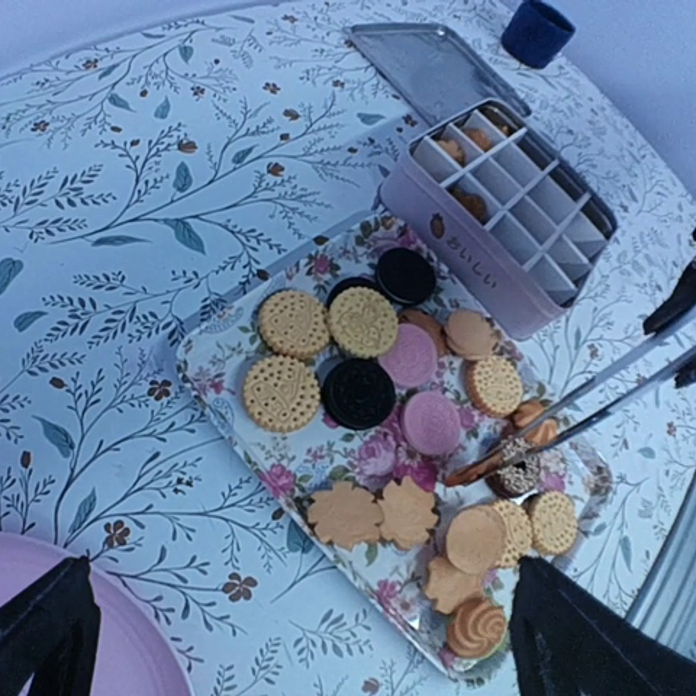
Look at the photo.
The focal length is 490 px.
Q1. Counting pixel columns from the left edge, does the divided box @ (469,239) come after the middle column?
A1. yes

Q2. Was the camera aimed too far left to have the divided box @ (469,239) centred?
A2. yes

